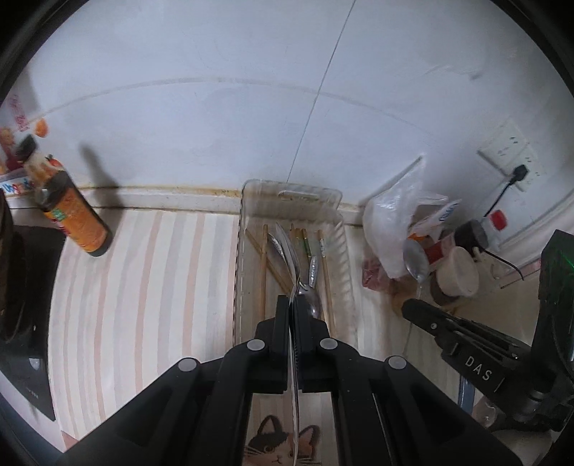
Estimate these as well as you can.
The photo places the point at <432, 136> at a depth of 8.7 inches.
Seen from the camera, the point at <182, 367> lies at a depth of 2.3 inches.
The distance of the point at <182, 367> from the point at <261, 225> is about 12.7 inches.
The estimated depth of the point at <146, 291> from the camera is 11.2 inches.
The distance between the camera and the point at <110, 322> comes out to 9.6 inches.
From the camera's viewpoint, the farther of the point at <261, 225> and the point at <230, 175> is the point at <261, 225>.
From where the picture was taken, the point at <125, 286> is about 10.9 inches away.
